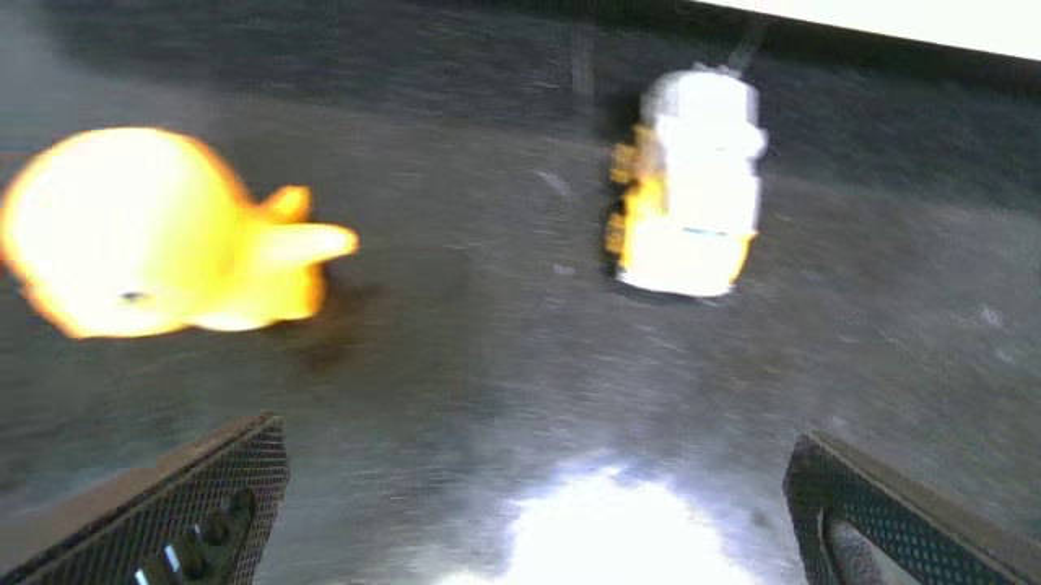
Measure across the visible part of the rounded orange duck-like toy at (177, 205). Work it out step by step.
Physical size ≈ 6.4 cm
Edge pixels: (175, 133), (181, 327)
Apparent size = √((181 − 175)² + (327 − 133)²) = 194 px
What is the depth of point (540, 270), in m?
0.305
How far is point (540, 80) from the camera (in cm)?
33.6
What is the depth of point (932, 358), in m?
0.309
